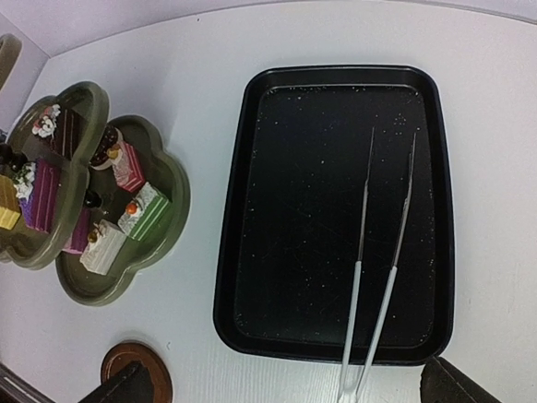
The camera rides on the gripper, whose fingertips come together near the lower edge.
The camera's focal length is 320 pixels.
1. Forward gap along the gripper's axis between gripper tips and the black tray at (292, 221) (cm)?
approx. 25.1 cm
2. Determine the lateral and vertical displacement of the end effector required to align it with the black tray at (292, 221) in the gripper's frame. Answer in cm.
right by 0.7 cm; down by 6.6 cm
